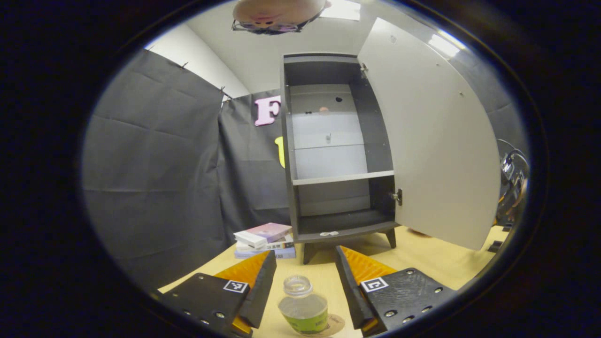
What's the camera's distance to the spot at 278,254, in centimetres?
51.6 cm
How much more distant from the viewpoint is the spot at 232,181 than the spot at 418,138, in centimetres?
72.0 cm
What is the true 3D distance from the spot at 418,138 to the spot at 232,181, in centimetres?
110.4 cm
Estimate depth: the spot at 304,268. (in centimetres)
44.2 cm
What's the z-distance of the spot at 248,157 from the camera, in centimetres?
106.7 cm
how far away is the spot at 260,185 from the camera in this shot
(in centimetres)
101.7 cm
